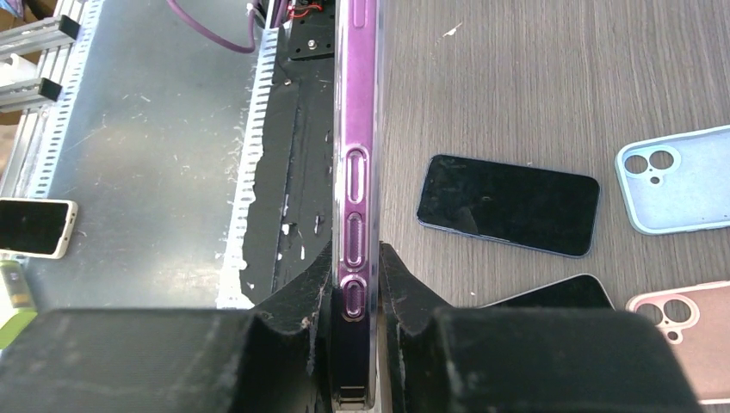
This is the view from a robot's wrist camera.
Q1. depth of the surface at 510,299
A1. 30.5 centimeters.

Q2. depth of the surface at 500,150
A2. 34.4 centimeters.

Q3. depth of the surface at 241,206
A3. 42.3 centimeters.

Q4. depth of the surface at 597,189
A4. 30.4 centimeters.

